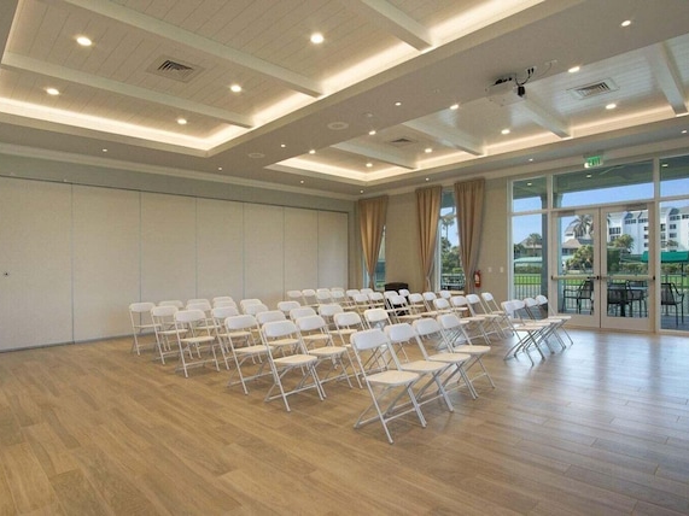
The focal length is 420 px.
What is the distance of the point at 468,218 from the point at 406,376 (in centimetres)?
665

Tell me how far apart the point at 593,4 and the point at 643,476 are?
3253mm

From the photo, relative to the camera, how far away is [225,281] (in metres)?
8.93

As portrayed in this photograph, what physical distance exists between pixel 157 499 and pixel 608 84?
642 cm

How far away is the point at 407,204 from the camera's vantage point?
424 inches

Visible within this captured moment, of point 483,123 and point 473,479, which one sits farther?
point 483,123

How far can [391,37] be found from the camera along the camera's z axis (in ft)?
13.5

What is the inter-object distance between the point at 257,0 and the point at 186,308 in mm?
5256

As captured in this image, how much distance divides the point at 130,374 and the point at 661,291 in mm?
8521

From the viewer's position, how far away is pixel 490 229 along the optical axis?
362 inches

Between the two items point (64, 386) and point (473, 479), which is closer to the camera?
point (473, 479)

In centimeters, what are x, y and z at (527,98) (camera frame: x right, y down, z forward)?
(249, -217, 568)

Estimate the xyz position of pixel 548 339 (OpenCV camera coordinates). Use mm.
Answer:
(3385, 1353, 6959)

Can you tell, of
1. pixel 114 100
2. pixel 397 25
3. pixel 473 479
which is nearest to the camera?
pixel 473 479

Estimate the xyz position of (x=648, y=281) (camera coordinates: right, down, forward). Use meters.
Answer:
(5.38, 0.42, 7.45)

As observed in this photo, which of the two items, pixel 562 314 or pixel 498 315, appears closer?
pixel 498 315

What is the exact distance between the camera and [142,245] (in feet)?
25.6

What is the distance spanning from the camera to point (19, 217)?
21.3 ft

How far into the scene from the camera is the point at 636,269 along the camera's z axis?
7586 mm

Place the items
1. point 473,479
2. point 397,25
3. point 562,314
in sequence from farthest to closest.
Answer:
point 562,314, point 397,25, point 473,479

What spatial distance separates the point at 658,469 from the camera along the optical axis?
2669 mm

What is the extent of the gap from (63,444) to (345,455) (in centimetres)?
214

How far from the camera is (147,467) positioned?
9.05 feet
